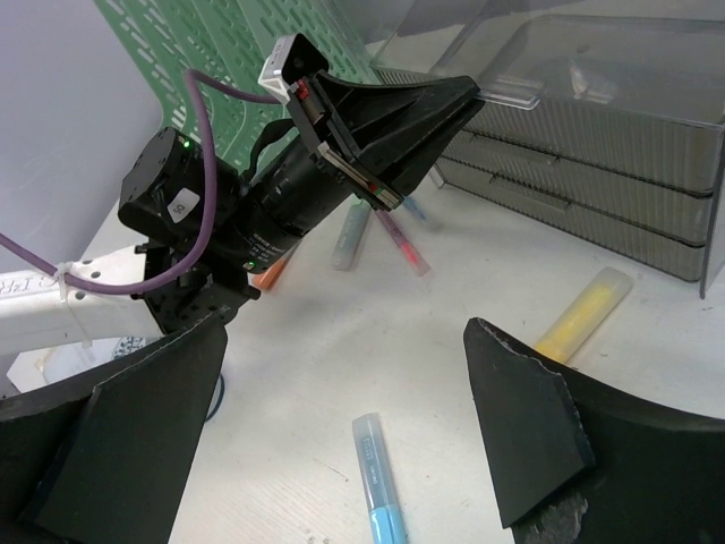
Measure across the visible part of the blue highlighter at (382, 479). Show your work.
Real size ≈ 2.2 cm
Endpoints: (364, 483), (392, 477)
Size in pixels = √((392 − 364)² + (483 − 477)²) = 29 px
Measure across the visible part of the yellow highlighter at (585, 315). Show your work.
Real size ≈ 2.5 cm
Endpoints: (571, 303), (598, 327)
Size in pixels = √((598 − 571)² + (327 − 303)²) = 36 px
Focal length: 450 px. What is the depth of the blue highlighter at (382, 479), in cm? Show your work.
Distance = focal length × real size / size in pixels = 450 × 2.2 / 29 = 34.1 cm
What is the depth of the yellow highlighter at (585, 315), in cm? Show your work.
Distance = focal length × real size / size in pixels = 450 × 2.5 / 36 = 31.2 cm
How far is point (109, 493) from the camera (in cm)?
8.4
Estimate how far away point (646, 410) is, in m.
0.074
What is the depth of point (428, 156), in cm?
29.0
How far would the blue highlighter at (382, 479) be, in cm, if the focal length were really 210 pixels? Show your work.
Distance = focal length × real size / size in pixels = 210 × 2.2 / 29 = 15.9 cm
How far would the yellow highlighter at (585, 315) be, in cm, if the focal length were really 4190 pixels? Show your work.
Distance = focal length × real size / size in pixels = 4190 × 2.5 / 36 = 291.0 cm
